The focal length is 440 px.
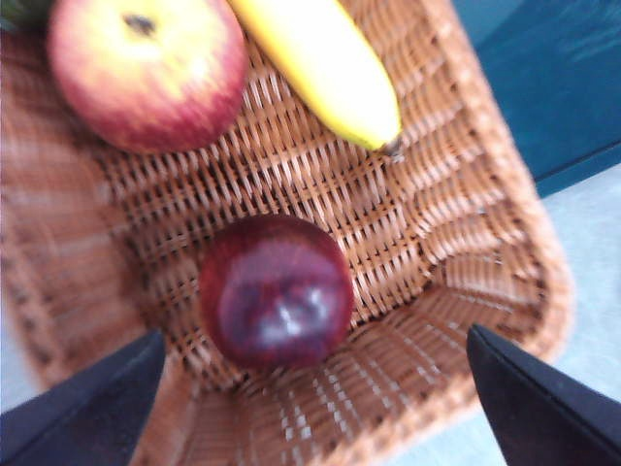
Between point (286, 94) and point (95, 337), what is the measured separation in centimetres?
14.0

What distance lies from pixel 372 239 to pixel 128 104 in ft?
0.415

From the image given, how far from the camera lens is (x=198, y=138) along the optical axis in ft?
0.563

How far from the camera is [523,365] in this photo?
9.6cm

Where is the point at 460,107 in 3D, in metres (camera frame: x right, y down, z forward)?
(0.059, -0.053, 0.184)

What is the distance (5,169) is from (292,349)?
4.71 inches

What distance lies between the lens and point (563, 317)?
0.179 meters

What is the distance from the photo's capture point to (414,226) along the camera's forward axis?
0.224 meters

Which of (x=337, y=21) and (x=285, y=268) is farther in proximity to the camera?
(x=337, y=21)

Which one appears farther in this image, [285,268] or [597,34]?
[597,34]

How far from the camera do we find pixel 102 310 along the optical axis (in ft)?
0.573

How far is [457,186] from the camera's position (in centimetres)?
19.6

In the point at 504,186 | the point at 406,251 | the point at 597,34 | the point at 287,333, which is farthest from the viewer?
the point at 597,34

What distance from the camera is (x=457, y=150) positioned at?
0.191 meters

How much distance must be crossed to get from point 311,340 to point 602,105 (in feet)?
0.746

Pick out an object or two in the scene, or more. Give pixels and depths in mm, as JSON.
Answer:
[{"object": "wicker basket", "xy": [457, 244], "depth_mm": 208}, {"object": "red-yellow round fruit", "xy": [146, 73], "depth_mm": 148}, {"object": "banana", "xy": [326, 67], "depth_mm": 184}, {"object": "plum", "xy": [277, 290], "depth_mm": 153}]

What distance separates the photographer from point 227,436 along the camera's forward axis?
0.607 feet

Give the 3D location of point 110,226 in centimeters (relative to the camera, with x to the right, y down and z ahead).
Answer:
(-9.3, -0.3, 19.8)
